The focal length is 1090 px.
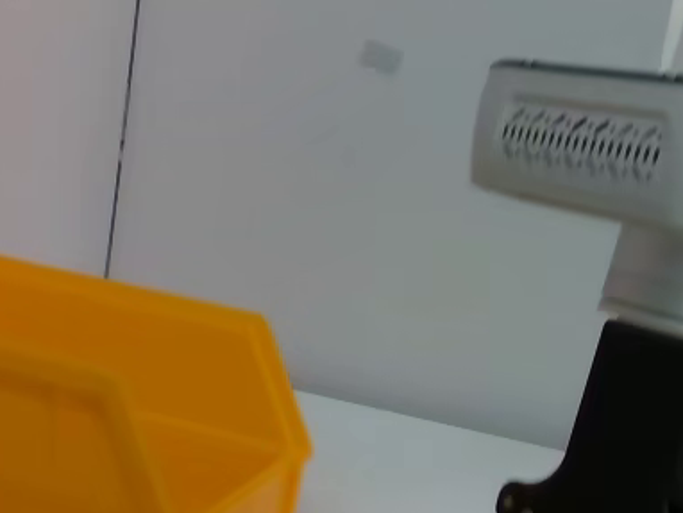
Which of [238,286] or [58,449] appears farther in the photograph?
[238,286]

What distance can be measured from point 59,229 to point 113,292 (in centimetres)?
28.4

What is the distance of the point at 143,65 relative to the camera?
2.827 feet

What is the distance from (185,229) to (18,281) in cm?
32.1

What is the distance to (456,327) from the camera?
2.717ft

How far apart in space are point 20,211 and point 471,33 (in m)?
0.345

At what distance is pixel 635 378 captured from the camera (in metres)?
0.383

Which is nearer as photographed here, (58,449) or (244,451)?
(58,449)

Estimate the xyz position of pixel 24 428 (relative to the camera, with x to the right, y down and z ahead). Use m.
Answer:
(-0.119, 0.065, 0.414)

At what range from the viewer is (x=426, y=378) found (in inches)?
33.00

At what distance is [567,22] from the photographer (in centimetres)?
78.4

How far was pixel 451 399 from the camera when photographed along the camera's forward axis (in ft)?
2.741

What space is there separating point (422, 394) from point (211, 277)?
0.628 feet

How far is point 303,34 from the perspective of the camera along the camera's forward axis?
0.830m

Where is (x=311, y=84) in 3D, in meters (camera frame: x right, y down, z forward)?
(-0.022, -0.131, 0.833)

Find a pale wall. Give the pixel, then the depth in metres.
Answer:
(394, 108), 0.820 metres

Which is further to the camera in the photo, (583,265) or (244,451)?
(583,265)

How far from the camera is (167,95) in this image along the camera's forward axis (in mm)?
861
